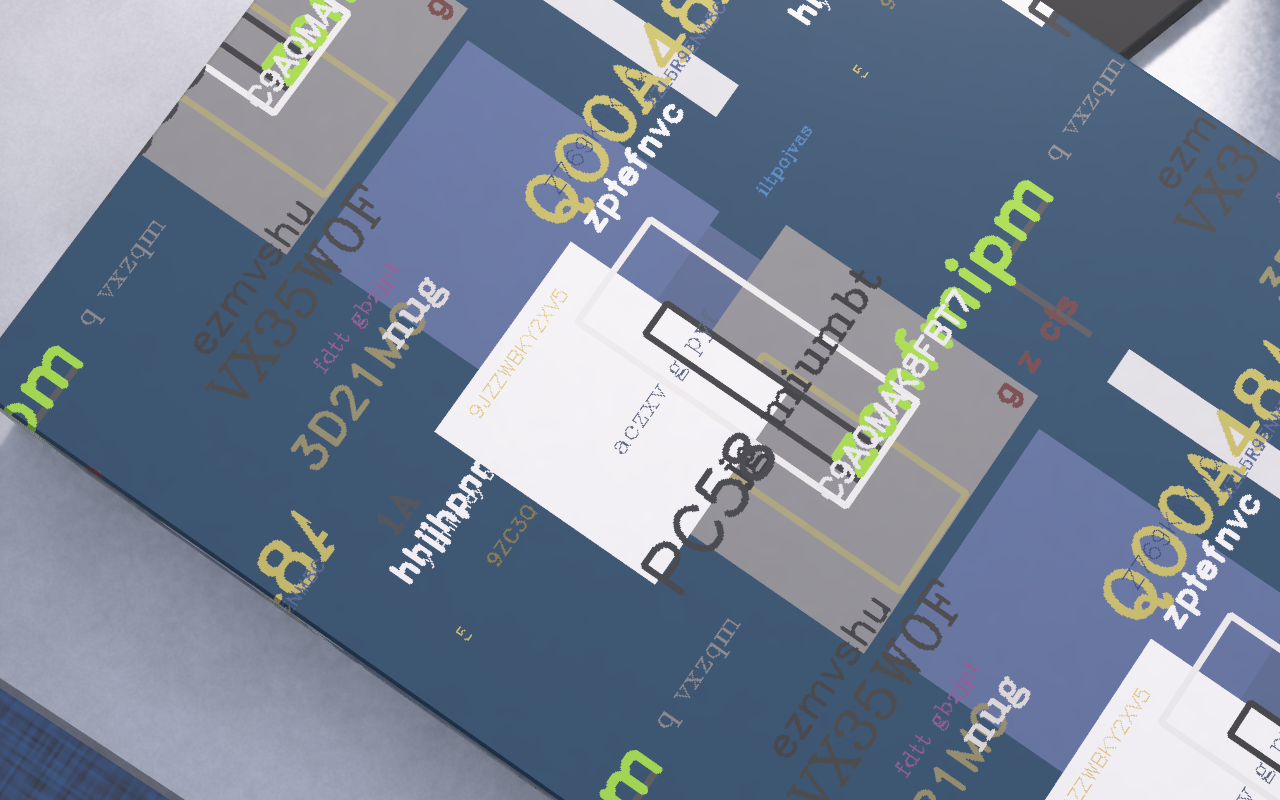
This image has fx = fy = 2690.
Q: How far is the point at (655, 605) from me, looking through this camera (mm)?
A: 569
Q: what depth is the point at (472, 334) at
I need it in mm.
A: 577
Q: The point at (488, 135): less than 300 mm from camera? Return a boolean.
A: False
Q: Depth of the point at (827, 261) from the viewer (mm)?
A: 583
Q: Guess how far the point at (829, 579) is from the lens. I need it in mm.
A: 571
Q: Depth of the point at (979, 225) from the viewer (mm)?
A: 585
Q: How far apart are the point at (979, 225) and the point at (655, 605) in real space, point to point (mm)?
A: 109
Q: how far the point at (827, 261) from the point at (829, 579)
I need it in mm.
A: 69
